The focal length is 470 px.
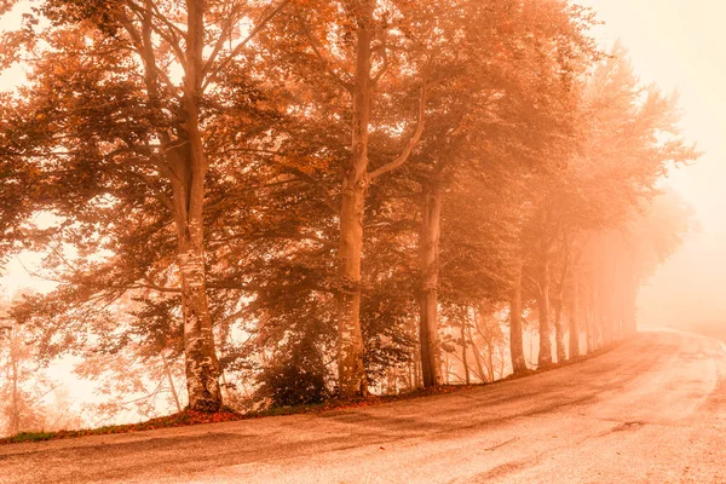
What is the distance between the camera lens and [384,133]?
1712 centimetres

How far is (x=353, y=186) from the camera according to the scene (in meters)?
14.5

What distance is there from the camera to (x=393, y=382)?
1425 inches

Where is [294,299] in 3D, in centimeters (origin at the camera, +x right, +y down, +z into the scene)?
(-232, 195, 1600)

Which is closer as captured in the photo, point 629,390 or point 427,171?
point 629,390

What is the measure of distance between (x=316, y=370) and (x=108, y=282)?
694cm

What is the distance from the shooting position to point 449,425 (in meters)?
9.45

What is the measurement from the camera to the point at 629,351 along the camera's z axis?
99.4ft

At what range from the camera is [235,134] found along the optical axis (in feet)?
46.5

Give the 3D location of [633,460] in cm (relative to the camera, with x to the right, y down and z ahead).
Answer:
(384, 310, 671)

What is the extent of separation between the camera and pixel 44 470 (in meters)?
6.13

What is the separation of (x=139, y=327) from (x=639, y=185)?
25.9 meters

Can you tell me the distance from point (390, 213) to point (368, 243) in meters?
1.54

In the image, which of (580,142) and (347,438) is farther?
(580,142)

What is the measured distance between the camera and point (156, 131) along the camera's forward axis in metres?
11.9

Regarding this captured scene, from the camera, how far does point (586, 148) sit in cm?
2323

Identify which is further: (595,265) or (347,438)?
(595,265)

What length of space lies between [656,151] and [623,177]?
3899mm

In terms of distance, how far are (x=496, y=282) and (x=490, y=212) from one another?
9.43 feet

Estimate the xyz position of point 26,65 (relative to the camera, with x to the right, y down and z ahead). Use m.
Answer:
(-9.48, -4.95, 13.28)

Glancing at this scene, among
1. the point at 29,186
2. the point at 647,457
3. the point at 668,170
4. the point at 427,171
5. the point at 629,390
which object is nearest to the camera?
the point at 647,457

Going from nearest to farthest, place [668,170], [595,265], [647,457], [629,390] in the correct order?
1. [647,457]
2. [629,390]
3. [668,170]
4. [595,265]

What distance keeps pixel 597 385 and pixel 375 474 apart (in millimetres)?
12361
